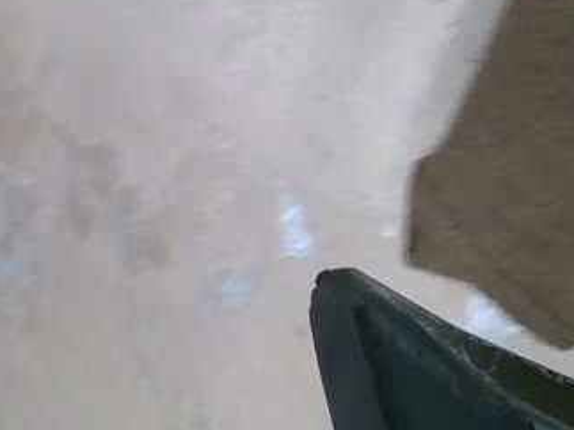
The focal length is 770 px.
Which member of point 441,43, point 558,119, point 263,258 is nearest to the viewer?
point 558,119

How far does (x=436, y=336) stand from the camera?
11.8cm

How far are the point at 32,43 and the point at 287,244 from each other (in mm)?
130

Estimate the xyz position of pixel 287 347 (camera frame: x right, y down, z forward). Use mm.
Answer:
(-2, 50, 302)

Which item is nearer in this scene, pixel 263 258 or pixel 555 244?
pixel 555 244

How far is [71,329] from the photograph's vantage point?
1.130 ft

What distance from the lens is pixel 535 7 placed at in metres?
0.195

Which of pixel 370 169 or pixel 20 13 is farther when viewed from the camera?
pixel 20 13

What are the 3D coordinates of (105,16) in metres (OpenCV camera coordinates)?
(-0.068, -0.075, 0.278)

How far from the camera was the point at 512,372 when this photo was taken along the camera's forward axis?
10.6 cm

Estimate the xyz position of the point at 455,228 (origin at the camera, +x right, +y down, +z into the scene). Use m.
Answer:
(0.047, 0.003, 0.234)

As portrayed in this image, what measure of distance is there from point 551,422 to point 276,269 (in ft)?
0.669

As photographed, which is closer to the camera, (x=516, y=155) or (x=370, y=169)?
(x=516, y=155)

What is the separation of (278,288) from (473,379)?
0.192 metres

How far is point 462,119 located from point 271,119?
0.076 metres

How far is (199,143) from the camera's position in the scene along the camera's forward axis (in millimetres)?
284

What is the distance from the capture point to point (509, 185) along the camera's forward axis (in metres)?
0.212

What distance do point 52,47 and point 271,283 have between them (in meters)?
0.127

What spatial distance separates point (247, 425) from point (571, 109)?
188 millimetres

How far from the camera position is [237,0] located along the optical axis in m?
0.258

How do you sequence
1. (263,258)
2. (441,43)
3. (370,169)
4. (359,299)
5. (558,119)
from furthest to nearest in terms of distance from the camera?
(263,258) > (370,169) > (441,43) > (558,119) > (359,299)

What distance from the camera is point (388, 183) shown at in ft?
0.863

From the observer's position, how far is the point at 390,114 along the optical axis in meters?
0.254
